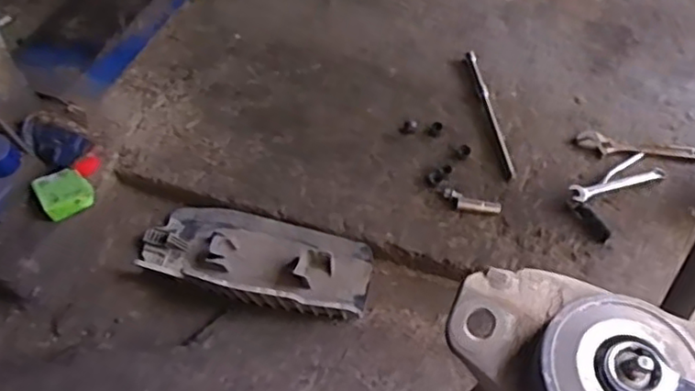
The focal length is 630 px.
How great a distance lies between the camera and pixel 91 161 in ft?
4.037

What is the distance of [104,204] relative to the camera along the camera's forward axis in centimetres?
126.1

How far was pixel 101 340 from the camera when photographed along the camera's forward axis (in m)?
1.101

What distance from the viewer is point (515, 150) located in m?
1.285

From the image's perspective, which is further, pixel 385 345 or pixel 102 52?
pixel 102 52

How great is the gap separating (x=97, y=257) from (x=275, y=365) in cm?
44.2

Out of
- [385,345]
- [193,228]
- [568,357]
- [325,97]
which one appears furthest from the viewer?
[325,97]

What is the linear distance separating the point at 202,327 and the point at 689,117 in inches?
43.39

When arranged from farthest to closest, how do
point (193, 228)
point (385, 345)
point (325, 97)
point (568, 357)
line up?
point (325, 97) > point (193, 228) > point (385, 345) > point (568, 357)

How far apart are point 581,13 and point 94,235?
127.6cm

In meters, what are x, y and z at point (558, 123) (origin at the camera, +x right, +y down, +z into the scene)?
(0.451, -0.154, 1.345)

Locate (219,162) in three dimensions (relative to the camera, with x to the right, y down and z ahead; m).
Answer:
(-0.263, -0.067, 1.294)

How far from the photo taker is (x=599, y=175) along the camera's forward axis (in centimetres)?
125.3

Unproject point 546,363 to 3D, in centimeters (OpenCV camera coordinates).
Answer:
(8.3, 7.0, 26.2)

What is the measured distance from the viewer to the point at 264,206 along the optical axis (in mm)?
1215

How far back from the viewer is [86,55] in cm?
142.1

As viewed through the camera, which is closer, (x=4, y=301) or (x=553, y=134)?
(x=4, y=301)

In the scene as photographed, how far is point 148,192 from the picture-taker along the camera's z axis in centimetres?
126.2

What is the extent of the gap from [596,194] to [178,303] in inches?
31.85

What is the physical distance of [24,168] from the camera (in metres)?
1.166

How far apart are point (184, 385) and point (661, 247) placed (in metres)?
0.864

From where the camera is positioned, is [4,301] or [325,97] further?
[325,97]

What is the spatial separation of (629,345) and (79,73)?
1.363 meters
